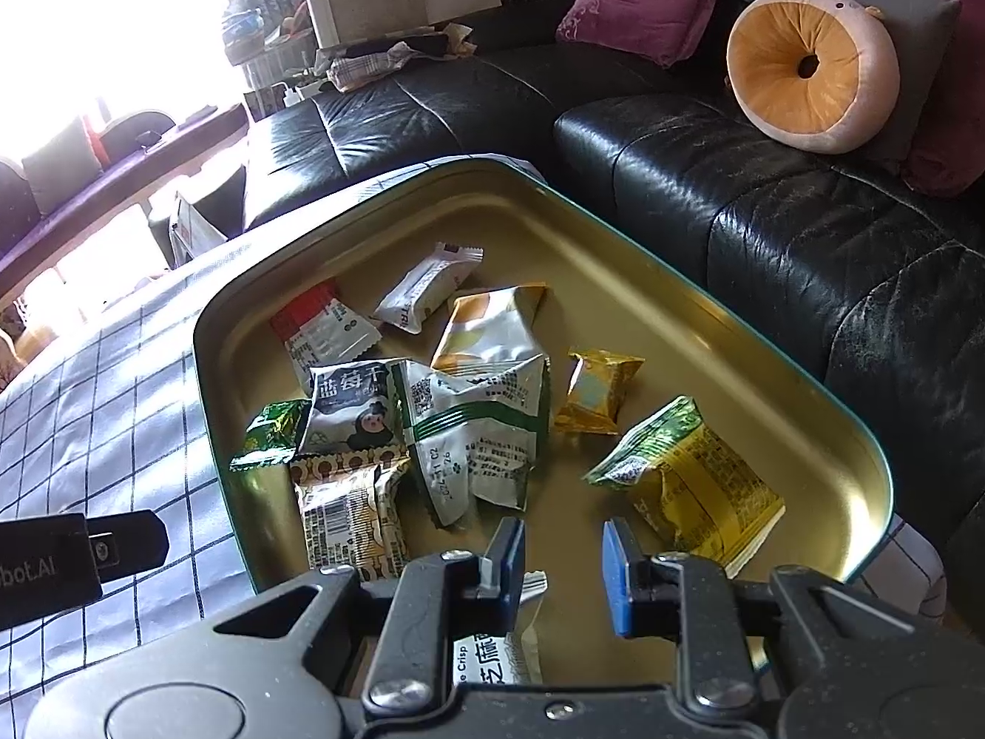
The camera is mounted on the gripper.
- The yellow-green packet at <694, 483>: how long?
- 6.4 centimetres.
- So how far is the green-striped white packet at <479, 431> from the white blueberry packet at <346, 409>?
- 6.4 centimetres.
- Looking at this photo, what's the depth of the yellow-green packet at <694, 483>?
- 17.8 centimetres.
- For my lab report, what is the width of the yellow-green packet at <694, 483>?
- 3.8 centimetres.
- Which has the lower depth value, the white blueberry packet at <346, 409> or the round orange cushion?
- The white blueberry packet.
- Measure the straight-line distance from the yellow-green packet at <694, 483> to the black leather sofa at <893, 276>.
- 59.1 centimetres.
